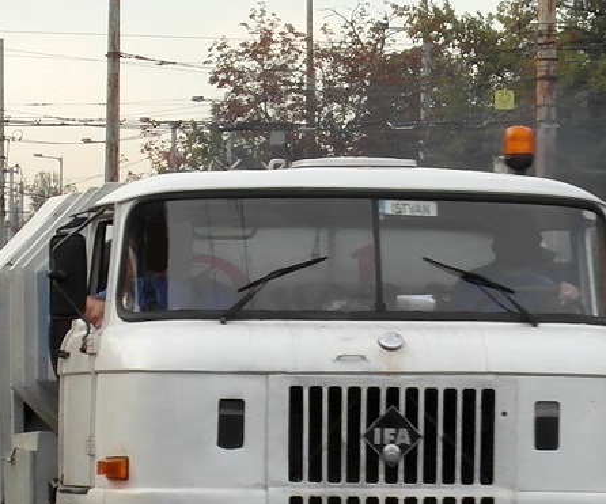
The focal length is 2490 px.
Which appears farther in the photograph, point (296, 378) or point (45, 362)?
point (45, 362)

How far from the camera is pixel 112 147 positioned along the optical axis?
4793cm

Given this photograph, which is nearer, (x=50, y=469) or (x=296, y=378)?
(x=296, y=378)

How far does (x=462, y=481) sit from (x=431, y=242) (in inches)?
39.7

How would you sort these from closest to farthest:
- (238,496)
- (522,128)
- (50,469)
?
(238,496) → (50,469) → (522,128)

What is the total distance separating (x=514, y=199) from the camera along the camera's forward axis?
9520 mm

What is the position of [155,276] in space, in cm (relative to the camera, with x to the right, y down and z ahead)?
(-55, 9, 926)

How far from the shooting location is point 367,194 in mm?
9426

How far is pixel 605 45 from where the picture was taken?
70.5 m

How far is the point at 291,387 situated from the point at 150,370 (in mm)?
512

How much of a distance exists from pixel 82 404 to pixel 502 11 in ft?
226

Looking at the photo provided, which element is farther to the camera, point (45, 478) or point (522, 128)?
point (522, 128)

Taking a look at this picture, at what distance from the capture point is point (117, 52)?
47581 mm

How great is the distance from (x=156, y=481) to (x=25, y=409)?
240 centimetres

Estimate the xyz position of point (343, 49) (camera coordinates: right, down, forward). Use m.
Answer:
(1.27, -6.41, 79.06)

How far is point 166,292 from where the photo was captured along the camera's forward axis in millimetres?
9210

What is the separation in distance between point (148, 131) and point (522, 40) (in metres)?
12.1

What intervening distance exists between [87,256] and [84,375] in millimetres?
587

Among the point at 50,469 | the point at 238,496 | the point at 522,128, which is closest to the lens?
the point at 238,496

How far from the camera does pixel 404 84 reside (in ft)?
256

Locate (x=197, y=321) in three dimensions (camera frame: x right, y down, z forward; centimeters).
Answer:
(-38, 25, 907)

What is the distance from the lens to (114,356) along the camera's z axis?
9.06 metres

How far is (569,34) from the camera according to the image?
7281 cm
